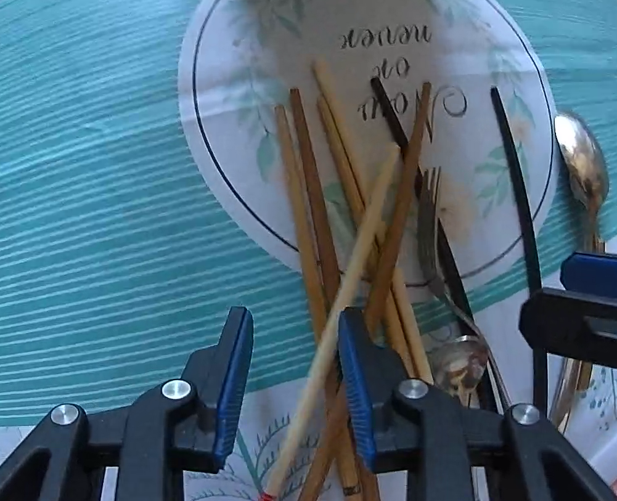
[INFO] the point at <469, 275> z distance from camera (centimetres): 16.5
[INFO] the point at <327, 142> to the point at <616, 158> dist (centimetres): 20.5
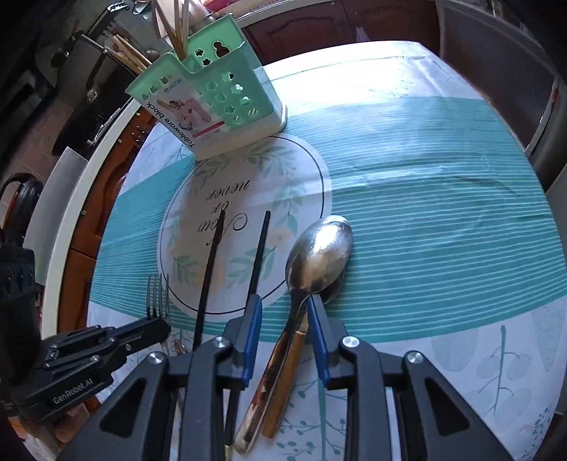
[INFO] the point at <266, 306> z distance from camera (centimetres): 14.9
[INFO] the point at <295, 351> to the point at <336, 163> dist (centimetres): 14.6
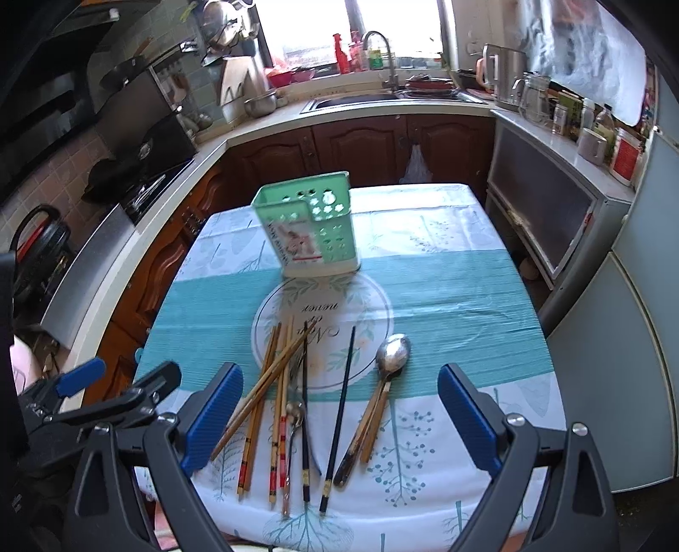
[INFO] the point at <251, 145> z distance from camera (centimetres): 85.3
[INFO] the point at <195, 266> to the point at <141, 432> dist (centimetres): 50.5
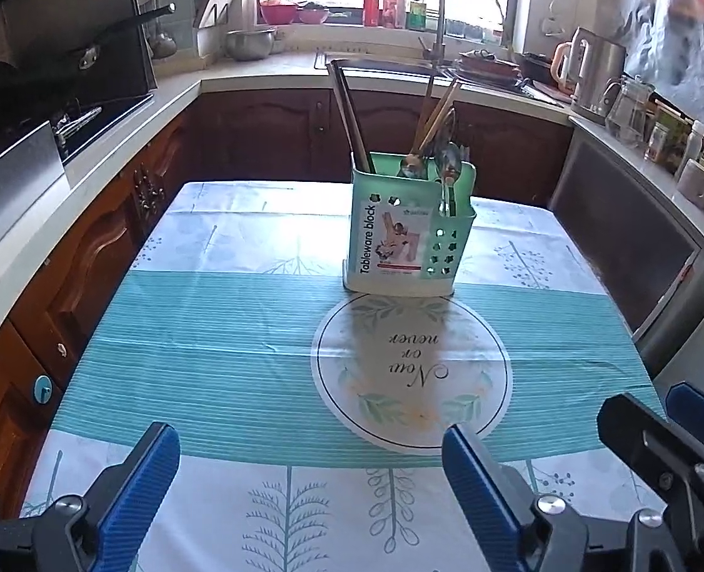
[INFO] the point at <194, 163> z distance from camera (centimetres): 90.8
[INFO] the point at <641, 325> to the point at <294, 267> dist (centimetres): 78.2
